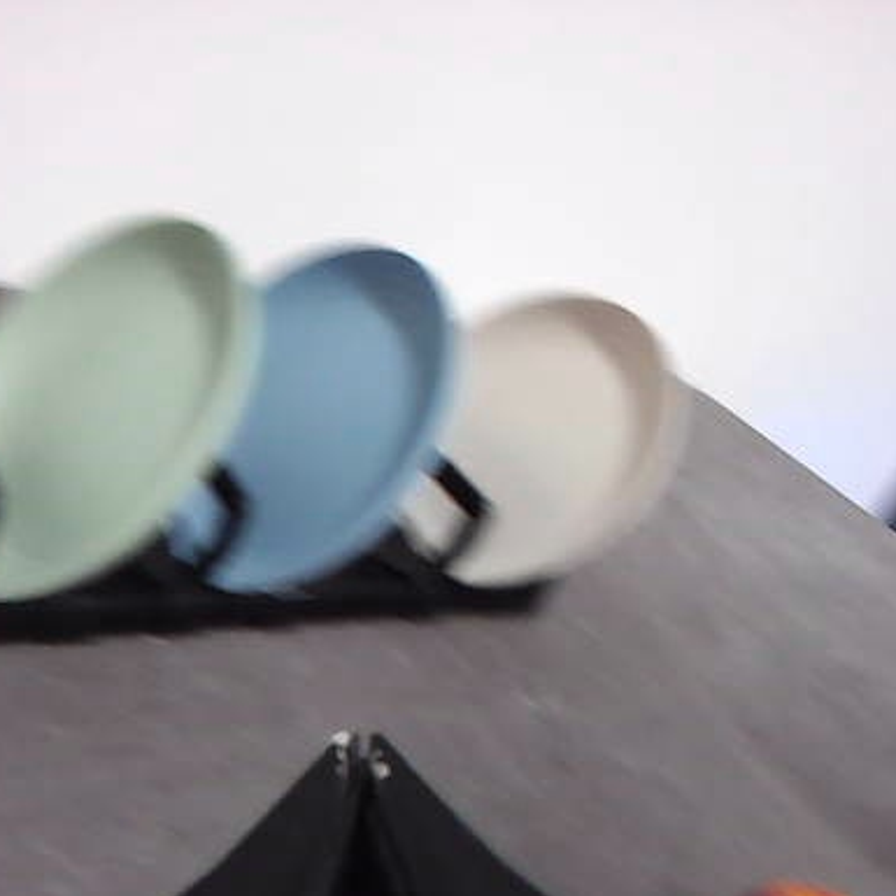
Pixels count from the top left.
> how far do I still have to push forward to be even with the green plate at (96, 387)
40.0 cm
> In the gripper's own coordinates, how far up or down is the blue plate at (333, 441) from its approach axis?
down 6.3 cm
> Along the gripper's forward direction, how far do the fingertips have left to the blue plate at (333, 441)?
41.8 cm
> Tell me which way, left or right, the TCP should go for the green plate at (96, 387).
left
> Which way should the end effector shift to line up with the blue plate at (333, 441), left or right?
left
